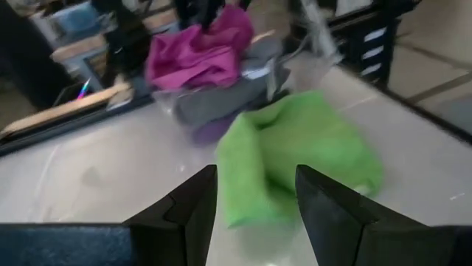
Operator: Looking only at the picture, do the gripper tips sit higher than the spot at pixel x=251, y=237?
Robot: Yes.
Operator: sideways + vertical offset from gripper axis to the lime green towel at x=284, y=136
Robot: It's 0.04 metres to the right and 0.04 metres down in the gripper's frame.
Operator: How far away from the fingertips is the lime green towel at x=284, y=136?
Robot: It measures 0.18 metres.
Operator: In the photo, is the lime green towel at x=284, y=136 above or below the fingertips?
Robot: The lime green towel at x=284, y=136 appears above the fingertips in the photo.
